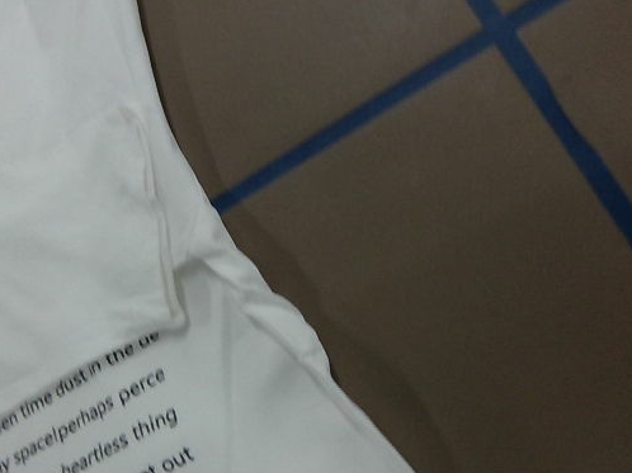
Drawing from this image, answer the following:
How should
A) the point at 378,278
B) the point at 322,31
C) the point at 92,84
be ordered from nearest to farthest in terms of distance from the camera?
1. the point at 378,278
2. the point at 322,31
3. the point at 92,84

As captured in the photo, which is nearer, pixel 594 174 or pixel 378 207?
pixel 594 174

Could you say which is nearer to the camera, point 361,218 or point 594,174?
point 594,174

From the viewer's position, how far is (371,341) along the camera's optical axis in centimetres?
28.3

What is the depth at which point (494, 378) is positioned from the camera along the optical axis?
10.43 inches

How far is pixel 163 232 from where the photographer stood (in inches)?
12.45

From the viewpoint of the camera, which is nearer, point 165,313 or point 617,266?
point 617,266

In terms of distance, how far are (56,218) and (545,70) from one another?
27.7 centimetres

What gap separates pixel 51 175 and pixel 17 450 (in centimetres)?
16.6

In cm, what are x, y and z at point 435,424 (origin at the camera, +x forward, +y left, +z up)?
(26.9, -5.5, -8.6)

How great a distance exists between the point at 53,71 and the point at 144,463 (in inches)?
9.44

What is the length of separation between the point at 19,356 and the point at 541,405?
0.289 m

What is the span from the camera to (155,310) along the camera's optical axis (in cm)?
31.6

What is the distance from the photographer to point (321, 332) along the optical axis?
29.0 cm

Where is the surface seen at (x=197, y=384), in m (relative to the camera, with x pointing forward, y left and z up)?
(0.305, 0.062, -0.078)

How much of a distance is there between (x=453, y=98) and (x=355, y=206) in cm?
6.9

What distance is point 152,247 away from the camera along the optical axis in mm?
319

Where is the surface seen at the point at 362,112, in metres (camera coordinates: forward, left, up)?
(0.297, -0.023, 0.062)

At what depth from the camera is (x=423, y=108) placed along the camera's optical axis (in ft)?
0.946

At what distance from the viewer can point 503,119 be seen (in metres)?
0.276

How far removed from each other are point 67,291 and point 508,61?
267 millimetres

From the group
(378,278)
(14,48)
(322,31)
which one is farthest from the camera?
(14,48)

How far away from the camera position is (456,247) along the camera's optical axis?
0.276m
